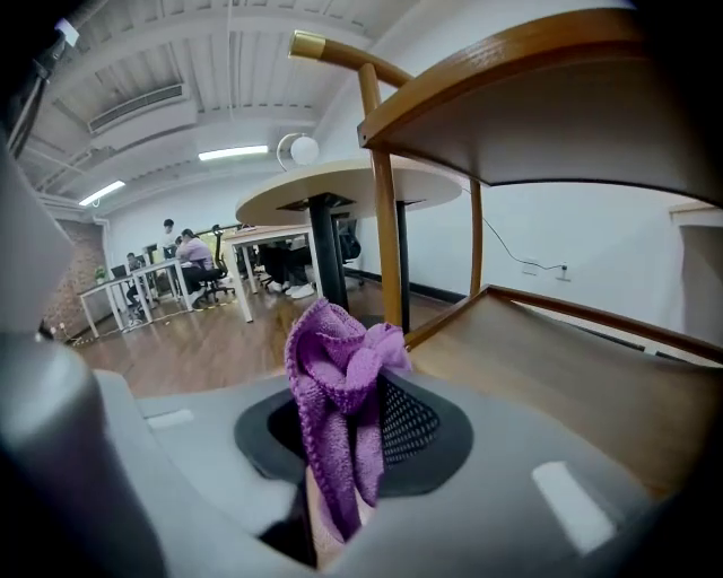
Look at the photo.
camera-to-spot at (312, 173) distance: 30.0cm
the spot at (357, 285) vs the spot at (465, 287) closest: the spot at (465, 287)
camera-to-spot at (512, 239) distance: 74.8cm
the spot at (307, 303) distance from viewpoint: 160.1cm
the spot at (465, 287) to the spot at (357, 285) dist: 118.2cm
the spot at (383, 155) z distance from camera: 13.1cm
